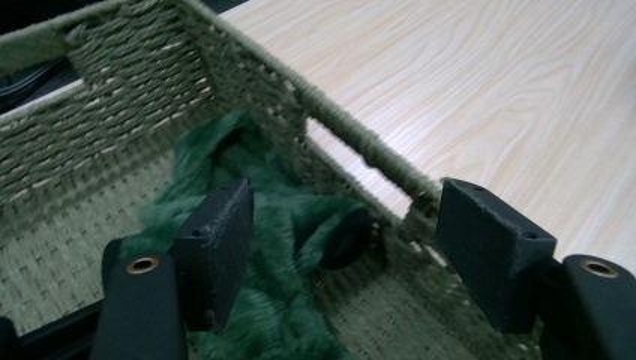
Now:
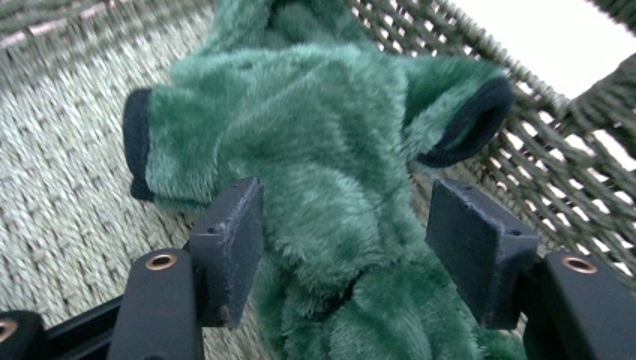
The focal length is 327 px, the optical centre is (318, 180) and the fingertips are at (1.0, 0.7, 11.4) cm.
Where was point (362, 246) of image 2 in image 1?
[266, 344]
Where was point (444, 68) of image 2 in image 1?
[319, 208]
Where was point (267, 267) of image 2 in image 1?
out of view
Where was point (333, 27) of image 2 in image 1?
[264, 159]
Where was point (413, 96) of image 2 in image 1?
[299, 230]
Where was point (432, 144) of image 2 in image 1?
[318, 260]
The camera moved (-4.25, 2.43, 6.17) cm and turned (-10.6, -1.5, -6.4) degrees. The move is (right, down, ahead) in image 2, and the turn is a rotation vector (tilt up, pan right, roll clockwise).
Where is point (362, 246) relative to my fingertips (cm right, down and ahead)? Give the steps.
Same point in image 1: (266, 344)
Lens distortion: small
With the camera's turn undone = (266, 344) rotated by (10.6, 1.5, 6.4) degrees = (265, 268)
Shift in x = 265 - 362 = -97 px
Pixels from centre = 265 - 318 = -53 px
Depth = (focal length × move right - pixels from centre × move ahead) / shift = (327 × (-4.25) - (-53) × 6.17) / (-97) = (-1389.75 - (-327.01)) / (-97) = -1062.74 / (-97) = 11.0 cm
Right of the camera = (x - centre x) × depth / focal length = (362 - 318) × 11.0 / 327 = 1.5 cm
Down from the camera = (y - centre y) × depth / focal length = (246 - 180) × 11.0 / 327 = 2.2 cm
From the fingertips = (right, down, depth) - fingertips = (1.5, 2.2, 11.0) - (1.0, 0.7, 11.4) = (0.5, 1.5, -0.4) cm
Would closing now pinch that exact spot? maybe
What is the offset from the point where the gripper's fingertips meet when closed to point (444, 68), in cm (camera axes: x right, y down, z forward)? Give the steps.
Same point in image 1: (319, 208)
Lens distortion: small
With the camera's turn undone = (319, 208) rotated by (10.6, 1.5, 6.4) degrees = (328, 148)
Shift in x = 328 - 444 = -116 px
Pixels from centre = 328 - 318 = 10 px
Depth = (focal length × move right - pixels from centre × move ahead) / shift = (327 × (-4.25) - 10 × 6.17) / (-116) = (-1389.75 - 61.7) / (-116) = -1451.45 / (-116) = 12.5 cm
Right of the camera = (x - centre x) × depth / focal length = (444 - 318) × 12.5 / 327 = 4.8 cm
Down from the camera = (y - centre y) × depth / focal length = (68 - 180) × 12.5 / 327 = -4.3 cm
From the fingertips = (right, down, depth) - fingertips = (4.8, -4.3, 12.5) - (1.0, 0.7, 11.4) = (3.8, -5.0, 1.1) cm
Would closing now pinch that exact spot? no
